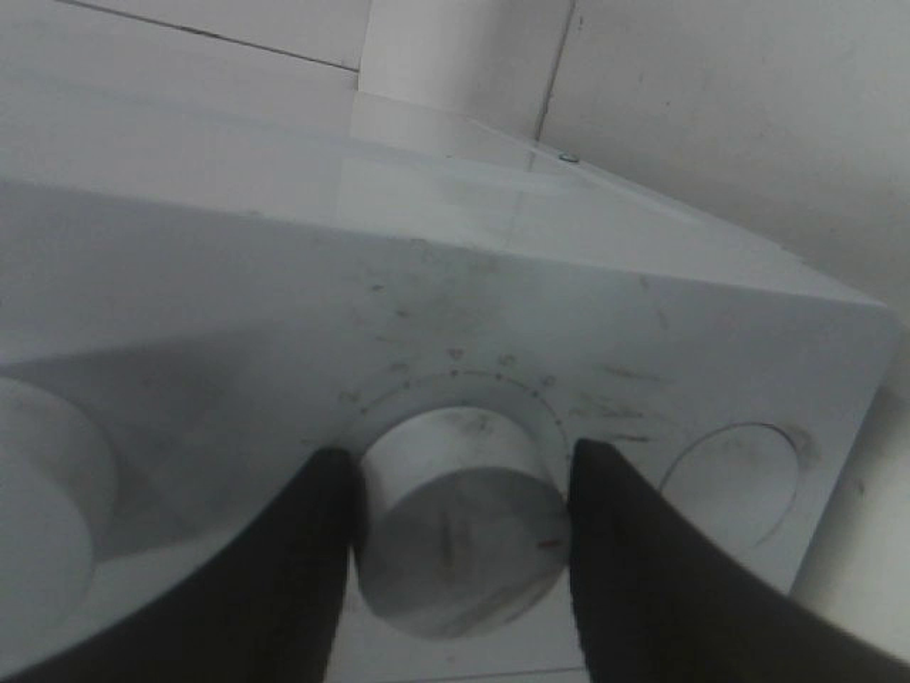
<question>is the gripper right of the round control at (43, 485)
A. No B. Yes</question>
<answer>B. Yes</answer>
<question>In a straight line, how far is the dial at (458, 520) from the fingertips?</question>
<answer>0.5 in</answer>
